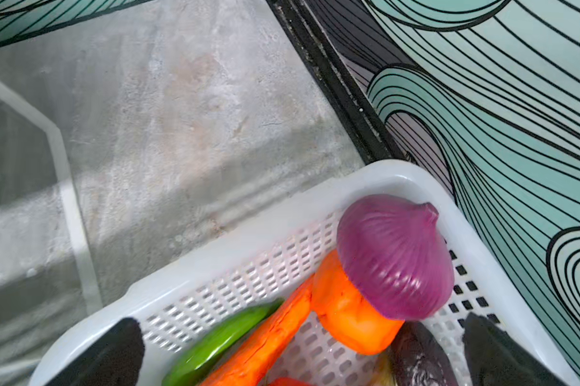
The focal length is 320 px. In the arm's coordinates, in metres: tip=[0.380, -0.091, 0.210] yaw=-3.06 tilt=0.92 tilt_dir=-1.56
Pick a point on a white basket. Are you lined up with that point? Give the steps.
White basket: pixel (266, 237)
Where the gripper would land if lowered straight down: (278, 324)
Gap right in the image ≈ -0.010 m
Gap up in the image ≈ 0.047 m
Image right, in the arm's axes = (cos(yaw), sin(yaw)) = (cos(-3.06), sin(-3.06)) = (-0.997, -0.082)
Image up, in the arm's axes = (-sin(yaw), cos(yaw)) = (0.082, -0.997)
Move = gap right * image right + gap up * image up = -0.010 * (-0.997, -0.082) + 0.047 * (0.082, -0.997) = (0.014, -0.046) m
Goal = tip + move = (0.380, -0.091) + (0.014, -0.046) = (0.394, -0.137) m
Distance to move = sqrt(0.014^2 + (-0.046)^2) = 0.048 m
Lined up (within 0.02 m)? 0.048 >= 0.02, so no
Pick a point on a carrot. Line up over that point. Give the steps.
Carrot: pixel (255, 359)
Where the gripper would land if lowered straight down: (278, 324)
Gap right in the image ≈ -0.016 m
Gap up in the image ≈ -0.020 m
Image right, in the arm's axes = (cos(yaw), sin(yaw)) = (cos(-3.06), sin(-3.06)) = (-0.997, -0.082)
Image up, in the arm's axes = (-sin(yaw), cos(yaw)) = (0.082, -0.997)
Move = gap right * image right + gap up * image up = -0.016 * (-0.997, -0.082) + (-0.020) * (0.082, -0.997) = (0.014, 0.021) m
Goal = tip + move = (0.380, -0.091) + (0.014, 0.021) = (0.394, -0.070) m
Distance to move = sqrt(0.014^2 + 0.021^2) = 0.025 m
Lined up before the move (within 0.02 m)? 0.025 >= 0.02, so no
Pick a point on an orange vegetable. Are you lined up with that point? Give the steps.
Orange vegetable: pixel (355, 314)
Where the gripper would land if lowered straight down: (278, 324)
Gap right in the image ≈ 0.050 m
Gap up in the image ≈ 0.006 m
Image right, in the arm's axes = (cos(yaw), sin(yaw)) = (cos(-3.06), sin(-3.06)) = (-0.997, -0.082)
Image up, in the arm's axes = (-sin(yaw), cos(yaw)) = (0.082, -0.997)
Move = gap right * image right + gap up * image up = 0.050 * (-0.997, -0.082) + 0.006 * (0.082, -0.997) = (-0.049, -0.010) m
Goal = tip + move = (0.380, -0.091) + (-0.049, -0.010) = (0.331, -0.101) m
Distance to move = sqrt((-0.049)^2 + (-0.010)^2) = 0.050 m
Lined up (within 0.02 m)? 0.050 >= 0.02, so no
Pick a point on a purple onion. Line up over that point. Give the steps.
Purple onion: pixel (395, 255)
Where the gripper would land if lowered straight down: (278, 324)
Gap right in the image ≈ 0.062 m
Gap up in the image ≈ 0.033 m
Image right, in the arm's axes = (cos(yaw), sin(yaw)) = (cos(-3.06), sin(-3.06)) = (-0.997, -0.082)
Image up, in the arm's axes = (-sin(yaw), cos(yaw)) = (0.082, -0.997)
Move = gap right * image right + gap up * image up = 0.062 * (-0.997, -0.082) + 0.033 * (0.082, -0.997) = (-0.059, -0.038) m
Goal = tip + move = (0.380, -0.091) + (-0.059, -0.038) = (0.321, -0.129) m
Distance to move = sqrt((-0.059)^2 + (-0.038)^2) = 0.070 m
Lined up before the move (within 0.02 m)? 0.070 >= 0.02, so no
